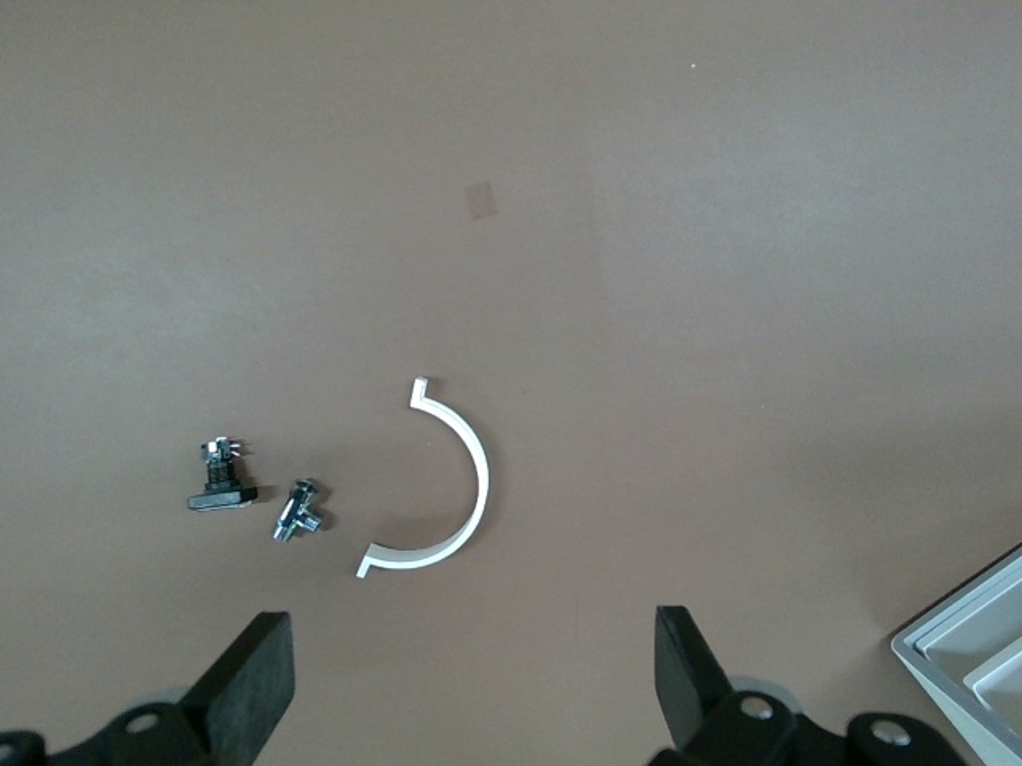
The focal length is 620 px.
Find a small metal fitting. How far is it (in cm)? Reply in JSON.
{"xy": [225, 493], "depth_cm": 56.2}
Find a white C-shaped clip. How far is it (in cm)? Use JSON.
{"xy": [380, 557], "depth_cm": 57.6}
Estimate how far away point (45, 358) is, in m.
0.57
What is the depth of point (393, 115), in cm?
54.0
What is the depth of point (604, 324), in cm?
55.8
